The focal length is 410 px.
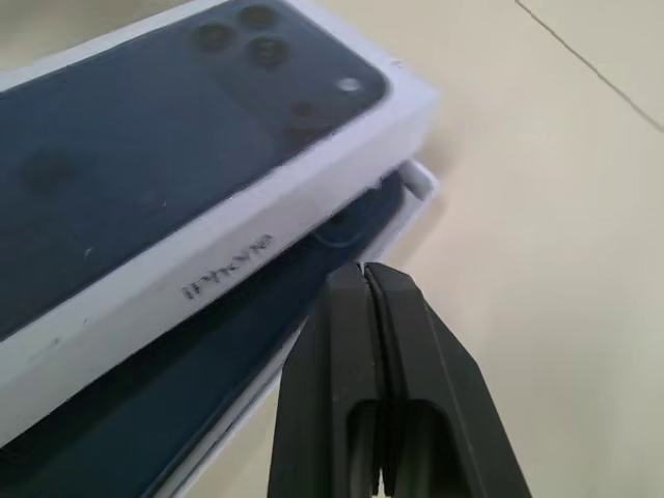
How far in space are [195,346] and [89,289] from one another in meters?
0.036

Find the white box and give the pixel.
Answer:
(416, 187)

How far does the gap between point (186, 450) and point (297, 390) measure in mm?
67

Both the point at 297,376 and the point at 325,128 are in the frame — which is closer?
the point at 297,376

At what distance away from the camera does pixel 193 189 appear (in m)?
0.104

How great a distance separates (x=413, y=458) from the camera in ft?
0.201

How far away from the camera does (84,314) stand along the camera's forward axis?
0.090 meters

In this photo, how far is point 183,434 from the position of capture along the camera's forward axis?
110mm

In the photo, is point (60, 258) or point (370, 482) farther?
point (60, 258)

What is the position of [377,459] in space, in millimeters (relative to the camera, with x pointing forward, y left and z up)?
(63, -8, -32)

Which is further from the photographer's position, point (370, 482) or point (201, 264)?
point (201, 264)

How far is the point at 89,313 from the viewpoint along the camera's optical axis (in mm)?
90

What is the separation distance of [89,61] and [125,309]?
0.084 m

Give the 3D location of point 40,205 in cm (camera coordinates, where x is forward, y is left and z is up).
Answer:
(9.7, 6.9, 1.0)

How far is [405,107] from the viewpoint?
129mm

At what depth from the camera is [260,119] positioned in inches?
4.63

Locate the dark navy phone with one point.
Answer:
(209, 353)

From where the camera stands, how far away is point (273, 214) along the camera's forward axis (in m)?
0.108

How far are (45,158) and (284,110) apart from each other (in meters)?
0.065
